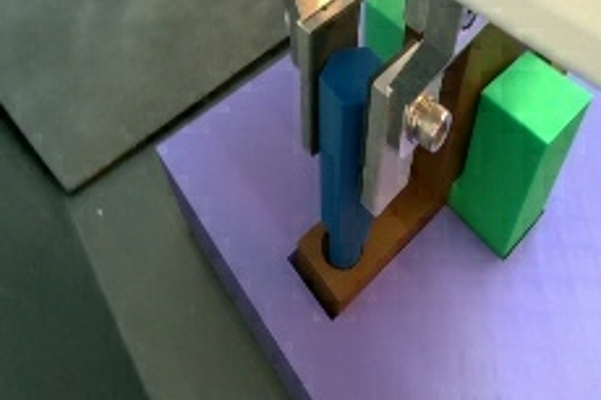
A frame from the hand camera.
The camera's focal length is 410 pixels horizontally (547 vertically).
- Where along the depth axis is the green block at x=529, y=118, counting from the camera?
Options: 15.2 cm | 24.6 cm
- 15.2 cm
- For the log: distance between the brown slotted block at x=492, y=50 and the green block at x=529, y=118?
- 2.3 cm.
